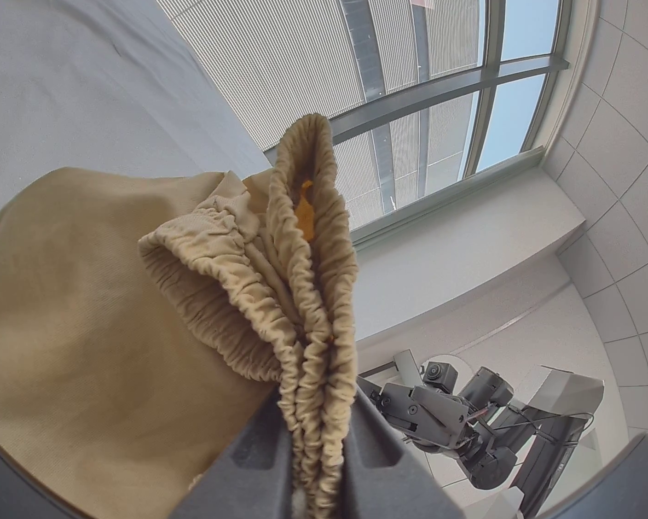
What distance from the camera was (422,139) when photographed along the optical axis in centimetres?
154.7

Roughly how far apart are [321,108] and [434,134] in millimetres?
906

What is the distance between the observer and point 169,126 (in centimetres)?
33.8

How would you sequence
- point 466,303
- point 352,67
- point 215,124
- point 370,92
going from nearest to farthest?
point 215,124
point 352,67
point 370,92
point 466,303

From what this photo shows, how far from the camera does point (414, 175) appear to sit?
73.16 inches

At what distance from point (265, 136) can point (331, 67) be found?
1.711 ft

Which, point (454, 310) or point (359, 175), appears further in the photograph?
point (454, 310)

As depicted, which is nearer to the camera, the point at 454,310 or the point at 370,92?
the point at 370,92

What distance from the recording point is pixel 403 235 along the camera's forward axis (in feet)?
6.866

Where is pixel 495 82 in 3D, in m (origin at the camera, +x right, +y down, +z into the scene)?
(1.174, -1.173, 1.155)

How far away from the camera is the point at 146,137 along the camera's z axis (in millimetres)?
266

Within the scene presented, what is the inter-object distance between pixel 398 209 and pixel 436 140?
65.7 cm

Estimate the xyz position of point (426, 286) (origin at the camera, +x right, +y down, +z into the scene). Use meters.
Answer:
(0.866, 0.226, 1.923)

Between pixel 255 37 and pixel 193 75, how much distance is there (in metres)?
0.464

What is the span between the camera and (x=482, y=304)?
2.358 m

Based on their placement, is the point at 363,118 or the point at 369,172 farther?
the point at 369,172

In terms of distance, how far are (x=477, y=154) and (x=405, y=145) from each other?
3.024 ft

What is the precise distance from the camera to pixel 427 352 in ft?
7.748

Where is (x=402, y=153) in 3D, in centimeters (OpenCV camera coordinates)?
(57.8, -76.7, 160.9)

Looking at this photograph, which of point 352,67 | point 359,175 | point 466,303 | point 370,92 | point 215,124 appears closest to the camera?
point 215,124

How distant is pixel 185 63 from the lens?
1.673 ft

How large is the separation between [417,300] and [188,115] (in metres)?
1.950

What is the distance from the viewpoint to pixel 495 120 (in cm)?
158.7
